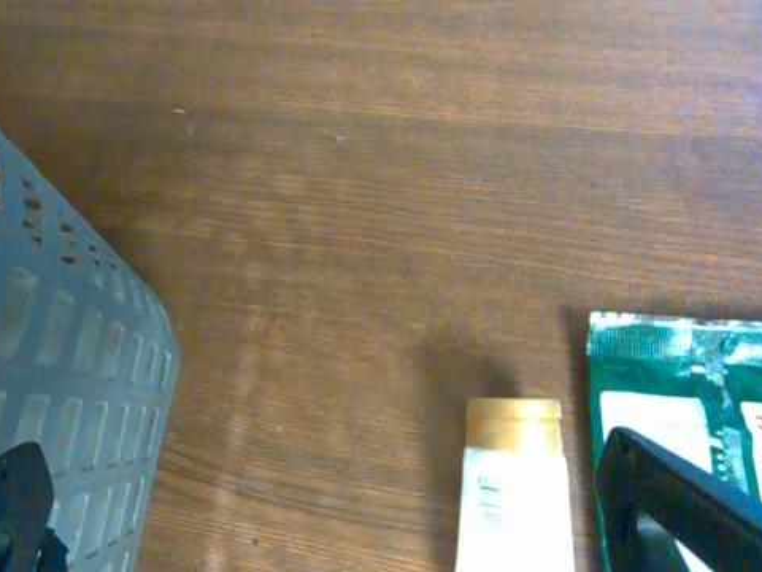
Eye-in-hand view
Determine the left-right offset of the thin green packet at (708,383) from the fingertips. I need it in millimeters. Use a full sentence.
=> Centering the tool tip on the thin green packet at (708,383) calls for a sideways translation of 217 millimeters right.
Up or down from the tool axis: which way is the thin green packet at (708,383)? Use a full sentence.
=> For pointing at the thin green packet at (708,383), the required vertical shift in the tool frame is down.
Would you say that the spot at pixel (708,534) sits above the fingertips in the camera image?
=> No.
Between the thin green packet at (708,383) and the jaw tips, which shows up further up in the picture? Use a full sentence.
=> The thin green packet at (708,383) is further up in the picture.
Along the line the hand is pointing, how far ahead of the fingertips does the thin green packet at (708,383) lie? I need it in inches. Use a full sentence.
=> Measured along the approach axis, the fingertips are short of the thin green packet at (708,383) by 6.2 inches.
